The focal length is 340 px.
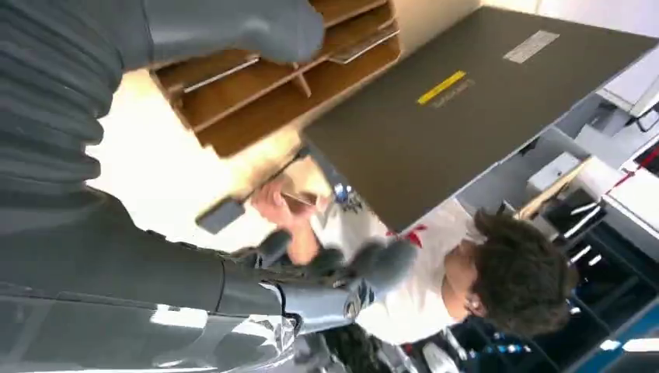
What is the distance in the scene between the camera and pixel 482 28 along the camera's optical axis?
510 millimetres

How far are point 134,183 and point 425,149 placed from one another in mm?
358

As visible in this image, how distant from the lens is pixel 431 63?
501 millimetres

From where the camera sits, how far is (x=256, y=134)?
296mm

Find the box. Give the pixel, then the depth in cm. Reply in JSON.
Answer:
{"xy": [257, 86], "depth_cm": 28.4}

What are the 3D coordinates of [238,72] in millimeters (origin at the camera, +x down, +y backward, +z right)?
(-102, -295, -81)

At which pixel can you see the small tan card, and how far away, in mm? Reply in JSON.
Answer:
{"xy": [299, 199], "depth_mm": 566}

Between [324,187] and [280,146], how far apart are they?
0.192m

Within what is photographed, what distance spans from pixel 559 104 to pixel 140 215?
53.7 cm

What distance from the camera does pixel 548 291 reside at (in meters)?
0.625

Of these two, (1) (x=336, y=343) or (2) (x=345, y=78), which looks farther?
(1) (x=336, y=343)

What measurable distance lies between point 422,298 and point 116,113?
75.2 centimetres

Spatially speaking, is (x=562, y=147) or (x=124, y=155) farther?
(x=562, y=147)

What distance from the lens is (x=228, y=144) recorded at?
0.292 meters

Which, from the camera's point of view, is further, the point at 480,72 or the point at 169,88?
the point at 480,72

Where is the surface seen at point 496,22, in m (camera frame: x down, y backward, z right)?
(-0.254, -0.507, 0.253)

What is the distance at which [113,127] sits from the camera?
34.8cm

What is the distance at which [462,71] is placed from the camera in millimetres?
463

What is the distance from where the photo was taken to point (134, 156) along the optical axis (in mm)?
387
